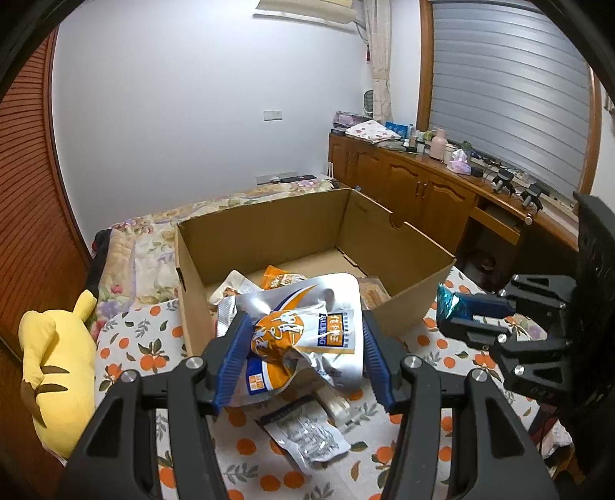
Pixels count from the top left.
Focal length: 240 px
camera-to-open cardboard box at (400, 246) distance ... 33.5 centimetres
Euclidean distance the spot at pixel (484, 274) to the spot at pixel (208, 215) ... 166.1 centimetres
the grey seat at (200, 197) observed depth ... not in this picture
depth of the spot at pixel (433, 221) ... 140.2 centimetres
